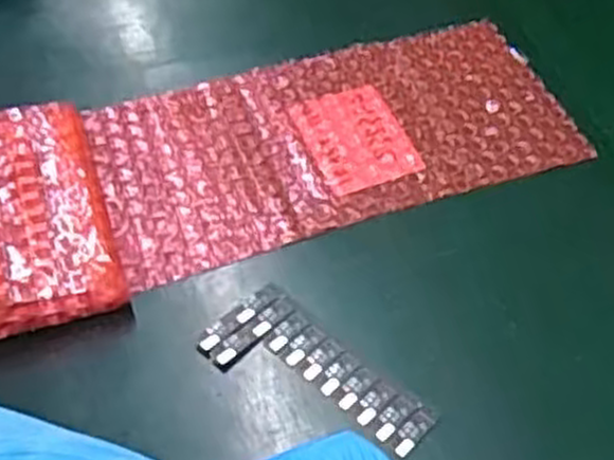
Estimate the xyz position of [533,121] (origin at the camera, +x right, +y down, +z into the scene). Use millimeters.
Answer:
(122, -59, 447)

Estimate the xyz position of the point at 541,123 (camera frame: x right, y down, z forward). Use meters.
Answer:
(0.126, -0.058, 0.444)

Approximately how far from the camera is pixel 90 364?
35.9cm

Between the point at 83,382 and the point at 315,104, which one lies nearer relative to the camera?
the point at 83,382

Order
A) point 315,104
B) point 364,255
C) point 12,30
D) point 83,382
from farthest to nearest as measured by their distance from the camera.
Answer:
point 12,30, point 315,104, point 364,255, point 83,382

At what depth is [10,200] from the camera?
1.298 feet

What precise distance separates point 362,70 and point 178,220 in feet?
0.465

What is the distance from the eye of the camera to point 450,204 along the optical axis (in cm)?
41.3

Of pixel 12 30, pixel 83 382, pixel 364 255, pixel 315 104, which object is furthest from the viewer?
pixel 12 30

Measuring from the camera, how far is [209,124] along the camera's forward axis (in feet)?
1.489

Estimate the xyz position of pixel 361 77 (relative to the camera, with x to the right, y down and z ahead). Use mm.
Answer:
(31, -85, 473)

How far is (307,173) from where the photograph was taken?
1.400 feet

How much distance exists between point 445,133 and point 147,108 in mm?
158

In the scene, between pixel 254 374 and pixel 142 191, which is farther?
pixel 142 191

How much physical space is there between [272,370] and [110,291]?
0.076 metres

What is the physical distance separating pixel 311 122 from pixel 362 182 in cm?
5.2

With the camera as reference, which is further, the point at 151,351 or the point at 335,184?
the point at 335,184

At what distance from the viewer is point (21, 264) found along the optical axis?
371 mm

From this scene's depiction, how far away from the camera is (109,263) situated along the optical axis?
1.228 ft

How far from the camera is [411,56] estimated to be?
0.486 m

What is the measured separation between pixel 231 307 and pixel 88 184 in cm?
9.2

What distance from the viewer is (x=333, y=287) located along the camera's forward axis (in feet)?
1.255

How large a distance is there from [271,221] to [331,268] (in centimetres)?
4.0
